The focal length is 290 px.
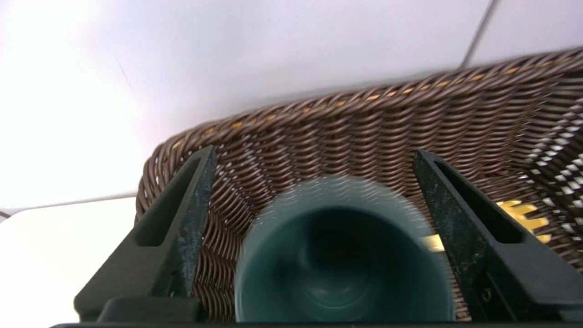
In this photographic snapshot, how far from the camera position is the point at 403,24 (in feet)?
0.51

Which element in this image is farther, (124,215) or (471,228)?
(124,215)

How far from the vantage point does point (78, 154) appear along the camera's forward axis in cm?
22.3

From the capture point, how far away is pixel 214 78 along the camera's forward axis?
0.559 ft

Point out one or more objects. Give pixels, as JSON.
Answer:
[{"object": "teal cup", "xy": [341, 264]}]

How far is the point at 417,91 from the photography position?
0.17m

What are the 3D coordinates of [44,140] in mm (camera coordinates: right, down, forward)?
(-175, -18, 206)

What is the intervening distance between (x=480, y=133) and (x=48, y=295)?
362 mm

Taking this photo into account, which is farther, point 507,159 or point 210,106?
point 507,159

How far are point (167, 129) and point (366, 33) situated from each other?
14.3 centimetres

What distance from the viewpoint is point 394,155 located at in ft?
0.68

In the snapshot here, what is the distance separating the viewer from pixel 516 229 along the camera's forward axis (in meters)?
0.08

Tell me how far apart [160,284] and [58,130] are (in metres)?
0.19

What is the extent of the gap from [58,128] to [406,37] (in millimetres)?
229

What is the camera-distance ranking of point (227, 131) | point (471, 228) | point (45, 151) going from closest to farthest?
point (471, 228) → point (227, 131) → point (45, 151)

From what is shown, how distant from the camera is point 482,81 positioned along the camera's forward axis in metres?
0.17

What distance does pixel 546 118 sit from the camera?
201mm

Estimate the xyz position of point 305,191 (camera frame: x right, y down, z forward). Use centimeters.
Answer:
(1.1, 1.8, 21.4)
